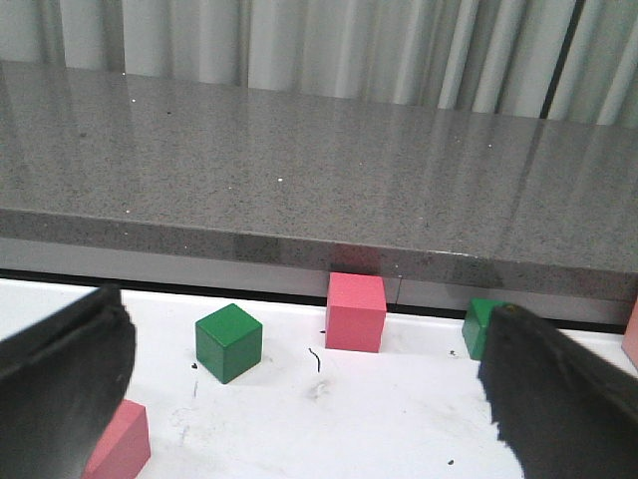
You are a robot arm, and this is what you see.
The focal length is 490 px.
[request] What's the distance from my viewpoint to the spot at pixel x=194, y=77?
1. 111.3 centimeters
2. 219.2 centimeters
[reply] 1. 111.3 centimeters
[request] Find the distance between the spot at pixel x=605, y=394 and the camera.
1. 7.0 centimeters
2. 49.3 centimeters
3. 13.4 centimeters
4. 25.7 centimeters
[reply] 1. 7.0 centimeters
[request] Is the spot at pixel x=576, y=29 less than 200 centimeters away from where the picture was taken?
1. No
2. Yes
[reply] 2. Yes
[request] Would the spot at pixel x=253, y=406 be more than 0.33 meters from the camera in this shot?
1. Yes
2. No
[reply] 1. Yes
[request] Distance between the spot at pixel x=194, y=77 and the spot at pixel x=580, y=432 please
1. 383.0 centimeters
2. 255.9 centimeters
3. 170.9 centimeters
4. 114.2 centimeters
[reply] 4. 114.2 centimeters
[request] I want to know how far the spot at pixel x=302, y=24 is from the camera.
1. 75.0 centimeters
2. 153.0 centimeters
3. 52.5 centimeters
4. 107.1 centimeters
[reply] 4. 107.1 centimeters
